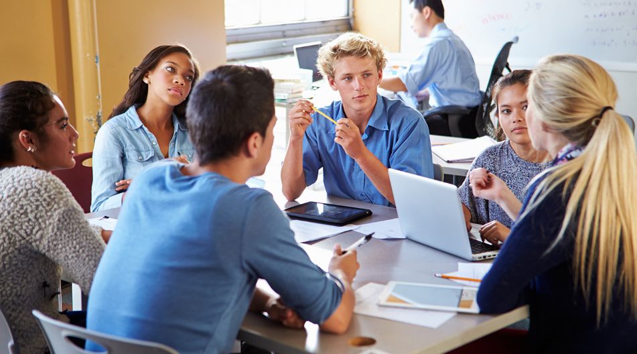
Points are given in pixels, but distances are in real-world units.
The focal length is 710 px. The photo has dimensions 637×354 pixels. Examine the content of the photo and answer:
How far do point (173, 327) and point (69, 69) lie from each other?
2584 mm

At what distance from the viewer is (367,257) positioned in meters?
1.99

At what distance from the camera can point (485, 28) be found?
618 centimetres

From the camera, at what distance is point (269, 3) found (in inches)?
241

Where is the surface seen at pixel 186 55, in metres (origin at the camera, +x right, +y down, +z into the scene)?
(-0.54, -0.49, 2.91)

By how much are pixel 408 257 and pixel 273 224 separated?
0.69 metres

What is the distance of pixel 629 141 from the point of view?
1530mm

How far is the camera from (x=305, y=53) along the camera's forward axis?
208 inches

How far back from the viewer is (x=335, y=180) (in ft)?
9.14

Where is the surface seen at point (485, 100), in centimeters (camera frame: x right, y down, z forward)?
(115, -53, 489)

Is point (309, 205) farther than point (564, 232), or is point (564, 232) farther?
point (309, 205)

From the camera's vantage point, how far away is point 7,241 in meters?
1.65

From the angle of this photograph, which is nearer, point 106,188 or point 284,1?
point 106,188

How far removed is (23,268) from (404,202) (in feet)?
3.43

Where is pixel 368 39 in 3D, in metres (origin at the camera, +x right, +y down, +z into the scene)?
(0.19, -0.53, 2.75)

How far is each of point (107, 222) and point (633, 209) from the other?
1577mm

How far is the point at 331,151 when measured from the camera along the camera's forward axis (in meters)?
2.77

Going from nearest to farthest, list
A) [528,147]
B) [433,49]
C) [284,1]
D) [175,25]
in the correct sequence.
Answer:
[528,147]
[175,25]
[433,49]
[284,1]

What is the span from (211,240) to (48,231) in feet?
1.63

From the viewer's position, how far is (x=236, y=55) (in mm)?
5781

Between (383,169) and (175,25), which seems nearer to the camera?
(383,169)

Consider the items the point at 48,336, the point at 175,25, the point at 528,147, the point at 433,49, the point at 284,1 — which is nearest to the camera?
the point at 48,336

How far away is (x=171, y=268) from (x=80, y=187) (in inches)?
64.1
